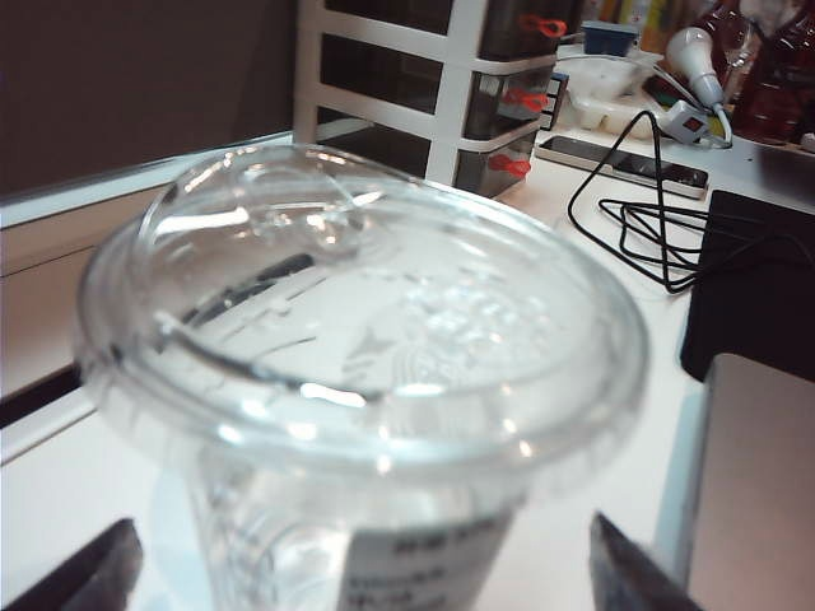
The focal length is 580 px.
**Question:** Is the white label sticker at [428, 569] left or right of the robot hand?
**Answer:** right

